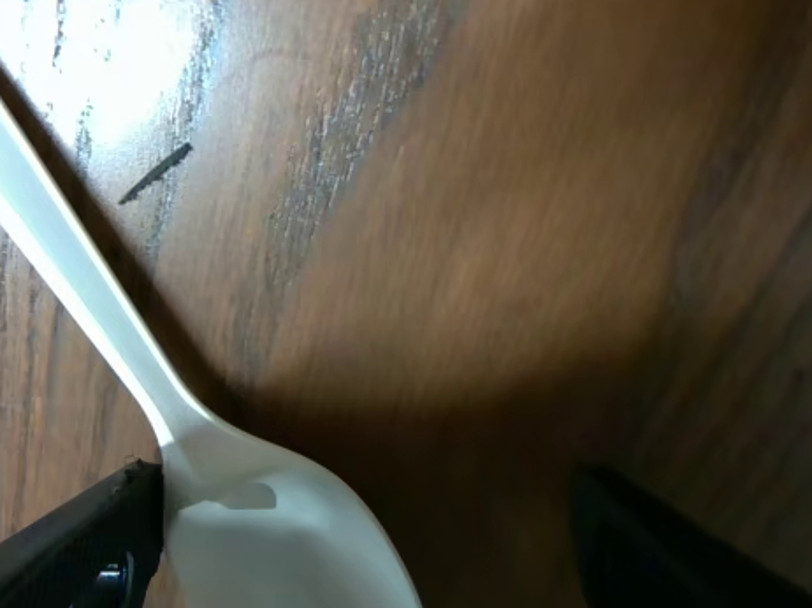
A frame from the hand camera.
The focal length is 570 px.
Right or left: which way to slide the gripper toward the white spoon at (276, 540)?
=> left
